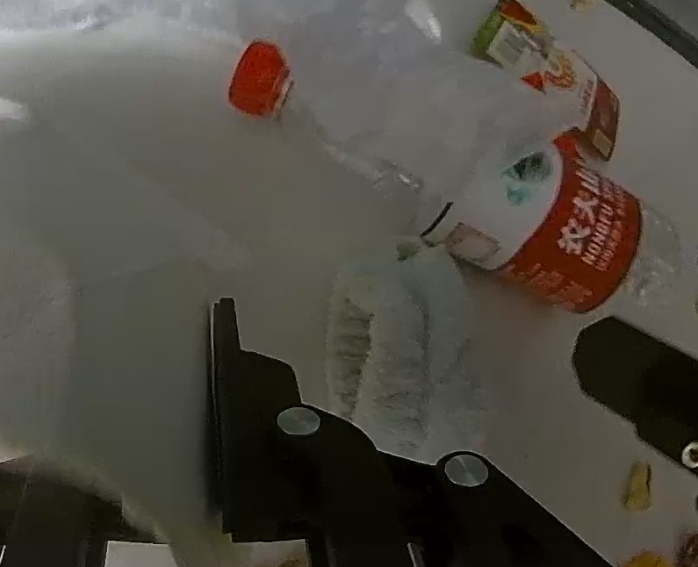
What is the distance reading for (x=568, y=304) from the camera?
0.230 meters

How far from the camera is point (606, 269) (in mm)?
210

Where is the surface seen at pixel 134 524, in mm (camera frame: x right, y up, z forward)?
(-27, -35, 66)

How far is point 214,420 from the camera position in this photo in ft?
0.284

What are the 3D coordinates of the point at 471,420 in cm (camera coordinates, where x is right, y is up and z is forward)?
(4.2, -4.6, 17.4)

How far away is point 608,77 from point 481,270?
0.754 ft

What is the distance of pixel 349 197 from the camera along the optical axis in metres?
0.239

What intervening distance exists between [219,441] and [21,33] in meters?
0.246

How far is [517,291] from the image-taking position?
25.2 cm

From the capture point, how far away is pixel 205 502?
7.7 cm

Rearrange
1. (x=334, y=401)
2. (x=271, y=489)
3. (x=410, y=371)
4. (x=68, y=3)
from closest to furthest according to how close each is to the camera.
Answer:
(x=271, y=489)
(x=410, y=371)
(x=334, y=401)
(x=68, y=3)

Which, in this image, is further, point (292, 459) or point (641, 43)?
point (641, 43)

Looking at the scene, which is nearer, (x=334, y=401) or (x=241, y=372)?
(x=241, y=372)

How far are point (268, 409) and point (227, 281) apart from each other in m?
0.124

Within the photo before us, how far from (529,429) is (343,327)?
3.95 inches

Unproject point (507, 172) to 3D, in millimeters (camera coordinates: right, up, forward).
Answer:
(62, 39, 198)

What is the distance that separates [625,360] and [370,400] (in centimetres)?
8.5

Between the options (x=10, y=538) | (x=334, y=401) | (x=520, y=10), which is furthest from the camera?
(x=520, y=10)

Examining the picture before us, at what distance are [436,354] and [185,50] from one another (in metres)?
0.188

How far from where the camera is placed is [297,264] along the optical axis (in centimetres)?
21.9

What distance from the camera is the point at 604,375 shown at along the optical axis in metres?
0.104

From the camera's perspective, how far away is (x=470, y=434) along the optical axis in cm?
17.4

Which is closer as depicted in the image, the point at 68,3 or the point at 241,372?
the point at 241,372
